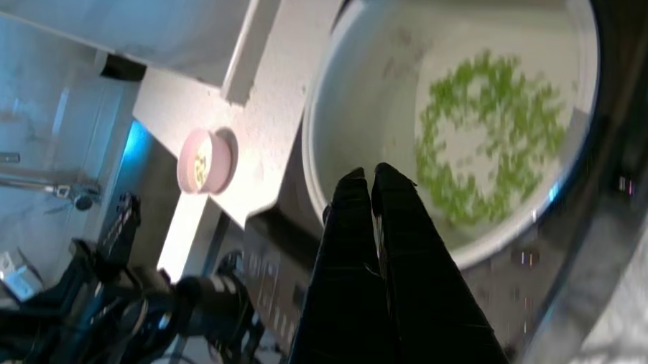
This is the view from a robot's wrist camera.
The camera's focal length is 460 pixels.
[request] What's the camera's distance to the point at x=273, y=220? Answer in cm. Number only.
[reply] 41.2
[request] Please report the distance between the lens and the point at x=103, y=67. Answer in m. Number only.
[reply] 1.140
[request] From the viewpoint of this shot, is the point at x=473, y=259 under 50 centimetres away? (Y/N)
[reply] Y
